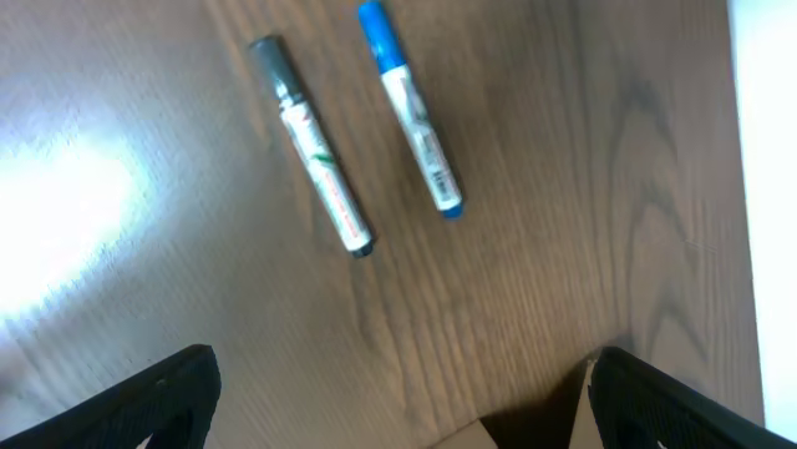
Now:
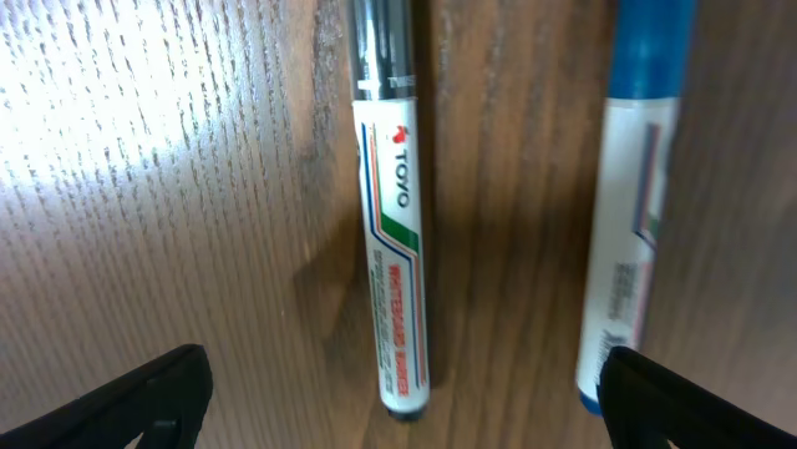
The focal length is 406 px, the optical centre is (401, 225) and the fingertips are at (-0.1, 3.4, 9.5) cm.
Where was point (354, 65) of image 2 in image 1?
[276, 98]
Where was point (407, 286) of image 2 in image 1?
[335, 180]
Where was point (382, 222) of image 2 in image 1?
[312, 157]
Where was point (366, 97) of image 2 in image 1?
[284, 109]
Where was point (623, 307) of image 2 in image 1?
[431, 157]
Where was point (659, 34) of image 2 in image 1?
[382, 41]
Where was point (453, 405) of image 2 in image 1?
[389, 249]
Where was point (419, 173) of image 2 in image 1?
[321, 131]
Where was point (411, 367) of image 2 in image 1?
[354, 220]
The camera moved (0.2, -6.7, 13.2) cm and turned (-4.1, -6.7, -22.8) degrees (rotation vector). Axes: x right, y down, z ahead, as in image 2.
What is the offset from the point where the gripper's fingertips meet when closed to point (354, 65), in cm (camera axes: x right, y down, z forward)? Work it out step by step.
Match in image 1: (276, 98)
Lens distortion: small, but there's too little parallax to triangulate reliably
Estimated depth ≈ 9.1 cm
Right of the camera = (x − centre x) × depth / focal length = (354 − 401) × 9.1 / 406 = -1.1 cm
Down from the camera = (y − centre y) × depth / focal length = (65 − 225) × 9.1 / 406 = -3.6 cm
Offset = (right, down, depth) − fingertips = (-1.1, -3.6, 9.1) − (-0.1, 3.4, 9.5) = (-1.0, -7.0, -0.4) cm
Would the fingertips close on that exact spot? no
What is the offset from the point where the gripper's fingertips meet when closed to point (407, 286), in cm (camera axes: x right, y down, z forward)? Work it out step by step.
Match in image 1: (335, 180)
Lens distortion: small
Corrected for the turn = (335, 180) rotated by (4.1, 6.7, 22.8) degrees = (410, 139)
Disparity in y = 139 − 286 = -147 px
Pixels from centre = 139 − 225 = -86 px
Depth = (focal length × move down − pixels from centre × move ahead) / disparity = (406 × (-6.7) − (-86) × 13.2) / (-147) = (-2720.2 − (-1135.2)) / (-147) = -1585 / (-147) = 10.8 cm
Right of the camera = (x − centre x) × depth / focal length = (407 − 401) × 10.8 / 406 = 0.2 cm
Down from the camera = (y − centre y) × depth / focal length = (286 − 225) × 10.8 / 406 = 1.6 cm
Offset = (right, down, depth) − fingertips = (0.2, 1.6, 10.8) − (-0.1, 3.4, 9.5) = (0.3, -1.8, 1.3) cm
Would the fingertips close on that exact spot? no
